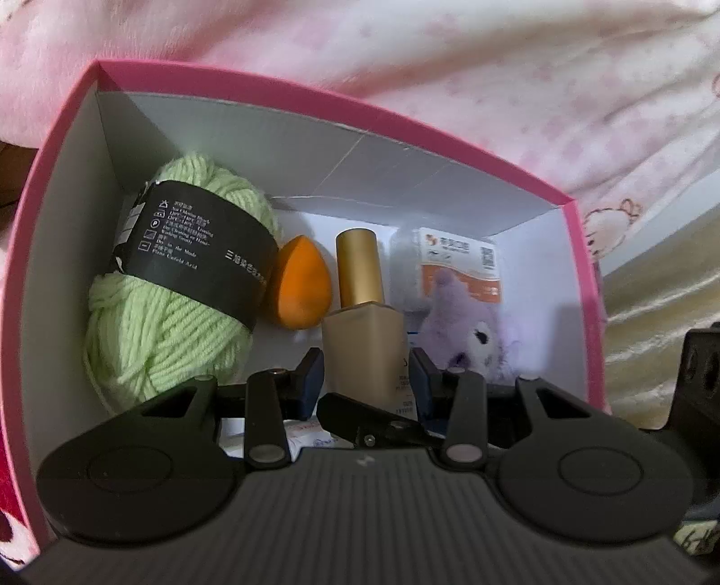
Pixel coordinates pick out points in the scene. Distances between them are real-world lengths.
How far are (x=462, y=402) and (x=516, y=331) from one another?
183mm

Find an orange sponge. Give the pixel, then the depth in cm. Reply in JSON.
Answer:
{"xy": [303, 288], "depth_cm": 16.8}

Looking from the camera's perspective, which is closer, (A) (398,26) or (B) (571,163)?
(A) (398,26)

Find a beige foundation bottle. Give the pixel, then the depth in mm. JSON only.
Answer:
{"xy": [367, 346], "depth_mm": 152}

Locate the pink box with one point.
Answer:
(62, 134)

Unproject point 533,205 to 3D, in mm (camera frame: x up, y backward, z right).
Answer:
(50, -208, 118)

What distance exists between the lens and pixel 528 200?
7.91 inches

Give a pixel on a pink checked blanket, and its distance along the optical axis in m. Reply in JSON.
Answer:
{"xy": [405, 59], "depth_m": 0.129}

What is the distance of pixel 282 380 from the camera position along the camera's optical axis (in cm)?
10.9

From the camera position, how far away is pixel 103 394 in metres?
0.103

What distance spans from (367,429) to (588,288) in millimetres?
172

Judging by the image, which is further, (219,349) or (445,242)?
(445,242)

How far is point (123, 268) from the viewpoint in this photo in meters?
0.100

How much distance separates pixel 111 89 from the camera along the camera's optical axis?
0.083 m

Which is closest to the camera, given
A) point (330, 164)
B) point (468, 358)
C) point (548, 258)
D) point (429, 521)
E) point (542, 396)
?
point (429, 521)

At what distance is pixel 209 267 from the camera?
0.376 ft

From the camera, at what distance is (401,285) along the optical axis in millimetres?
221

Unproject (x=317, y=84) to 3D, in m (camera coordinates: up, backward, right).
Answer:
(0.085, -0.130, -0.020)

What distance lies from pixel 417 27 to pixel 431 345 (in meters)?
0.161

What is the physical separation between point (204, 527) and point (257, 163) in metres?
0.150

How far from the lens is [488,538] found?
0.036m
